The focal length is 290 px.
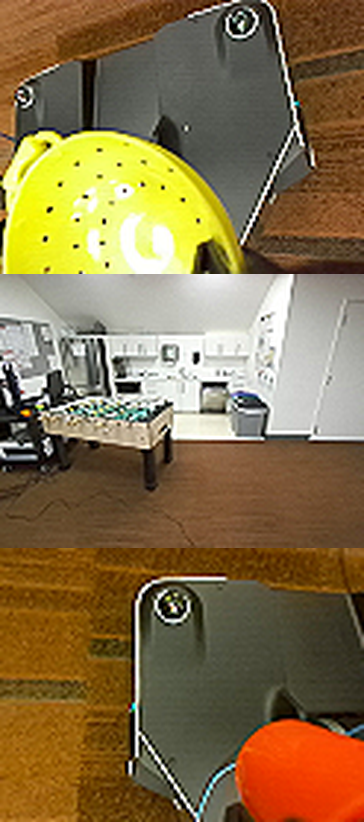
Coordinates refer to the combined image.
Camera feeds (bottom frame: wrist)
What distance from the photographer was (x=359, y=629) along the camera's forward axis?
0.532m

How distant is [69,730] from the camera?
26.49 inches

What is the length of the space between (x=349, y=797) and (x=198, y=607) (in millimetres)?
401

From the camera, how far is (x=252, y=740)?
188mm

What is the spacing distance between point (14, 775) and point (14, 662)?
0.247 meters

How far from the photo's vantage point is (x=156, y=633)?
1.469 ft

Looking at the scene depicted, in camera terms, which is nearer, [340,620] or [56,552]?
[340,620]

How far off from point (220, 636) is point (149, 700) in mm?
150

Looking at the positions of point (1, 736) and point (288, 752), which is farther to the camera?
point (1, 736)

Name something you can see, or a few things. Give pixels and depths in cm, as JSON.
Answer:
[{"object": "orange-red bowl", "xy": [346, 781], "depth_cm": 10.7}]

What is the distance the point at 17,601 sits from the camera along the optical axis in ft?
2.271

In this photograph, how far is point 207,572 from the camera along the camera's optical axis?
0.712m

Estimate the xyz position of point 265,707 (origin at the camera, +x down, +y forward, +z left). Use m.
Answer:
(0.034, 0.433, -0.126)

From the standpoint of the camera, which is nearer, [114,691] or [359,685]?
[359,685]

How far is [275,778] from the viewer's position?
0.138 meters

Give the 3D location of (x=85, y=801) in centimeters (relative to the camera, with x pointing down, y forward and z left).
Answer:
(26.6, 67.6, 22.0)

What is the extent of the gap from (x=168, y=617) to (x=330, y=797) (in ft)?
1.258

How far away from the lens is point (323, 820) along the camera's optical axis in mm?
99
